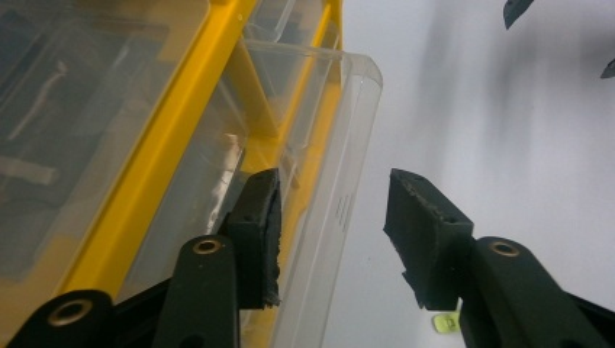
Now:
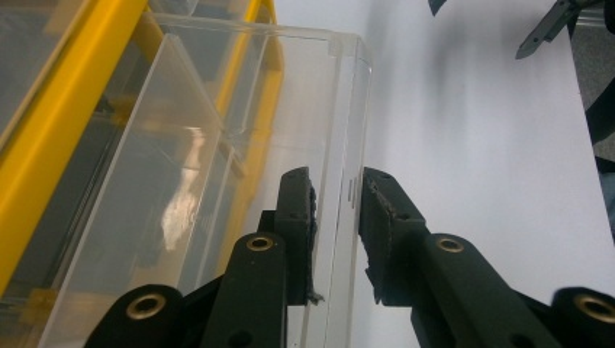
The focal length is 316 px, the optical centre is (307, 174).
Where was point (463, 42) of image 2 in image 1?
[534, 58]
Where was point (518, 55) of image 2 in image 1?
[604, 74]
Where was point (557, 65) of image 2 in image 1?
out of view
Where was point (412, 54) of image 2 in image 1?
[477, 68]
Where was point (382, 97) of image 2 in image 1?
[442, 111]
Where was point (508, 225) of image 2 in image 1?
[573, 255]
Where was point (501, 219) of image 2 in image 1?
[565, 248]
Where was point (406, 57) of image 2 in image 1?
[470, 71]
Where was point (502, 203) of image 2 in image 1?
[567, 231]
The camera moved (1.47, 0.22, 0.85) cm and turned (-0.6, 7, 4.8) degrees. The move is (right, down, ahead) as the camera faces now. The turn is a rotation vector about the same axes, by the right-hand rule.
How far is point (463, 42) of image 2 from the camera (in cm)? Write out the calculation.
In image 1: (534, 58)
Lens distortion: small
With the camera's turn undone = (534, 58) rotated by (0.6, -7, -4.8) degrees = (471, 47)
Shift in x = 471 - 463 = 8 px, too small to triangulate
Estimated depth ≈ 36.4 cm
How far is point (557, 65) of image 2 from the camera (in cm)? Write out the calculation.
In image 1: out of view, so can't triangulate
Estimated depth ≈ 34.9 cm
